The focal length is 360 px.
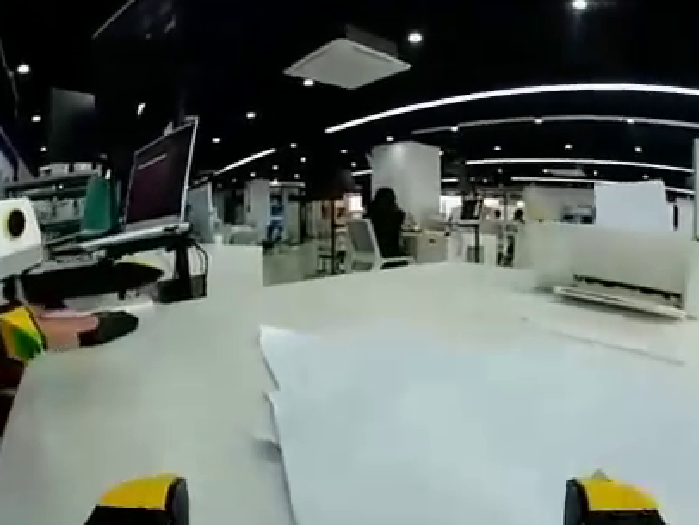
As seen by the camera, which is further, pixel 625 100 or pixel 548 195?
pixel 548 195

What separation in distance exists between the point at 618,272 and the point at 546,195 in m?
5.489

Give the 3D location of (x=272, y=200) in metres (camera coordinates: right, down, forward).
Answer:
(-1.137, -0.940, 5.284)

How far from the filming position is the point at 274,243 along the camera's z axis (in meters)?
5.269

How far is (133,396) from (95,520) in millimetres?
230

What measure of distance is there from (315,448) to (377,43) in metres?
3.591

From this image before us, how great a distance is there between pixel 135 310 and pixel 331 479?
1.813 ft

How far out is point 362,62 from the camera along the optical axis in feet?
10.443

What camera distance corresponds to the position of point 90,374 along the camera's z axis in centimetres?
29.2

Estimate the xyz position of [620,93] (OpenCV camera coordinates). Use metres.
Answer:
(3.414, -2.410, 3.386)

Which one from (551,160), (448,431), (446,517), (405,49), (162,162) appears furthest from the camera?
(551,160)

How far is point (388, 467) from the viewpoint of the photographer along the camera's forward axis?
17.3 cm

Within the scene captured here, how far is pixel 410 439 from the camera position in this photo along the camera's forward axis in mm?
198

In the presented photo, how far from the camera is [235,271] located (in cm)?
213.4

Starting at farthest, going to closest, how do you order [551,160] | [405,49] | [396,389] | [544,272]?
[551,160] → [405,49] → [544,272] → [396,389]

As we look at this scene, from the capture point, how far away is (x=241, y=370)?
1.025ft

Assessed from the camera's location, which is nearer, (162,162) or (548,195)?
(162,162)

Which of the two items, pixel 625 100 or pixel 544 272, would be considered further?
pixel 625 100

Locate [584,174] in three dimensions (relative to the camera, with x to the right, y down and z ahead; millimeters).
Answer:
(3864, -1639, 5061)

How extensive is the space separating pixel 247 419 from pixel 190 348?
0.609 ft

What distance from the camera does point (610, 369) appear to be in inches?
10.94

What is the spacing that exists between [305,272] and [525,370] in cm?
506.9

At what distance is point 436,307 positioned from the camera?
0.556 metres
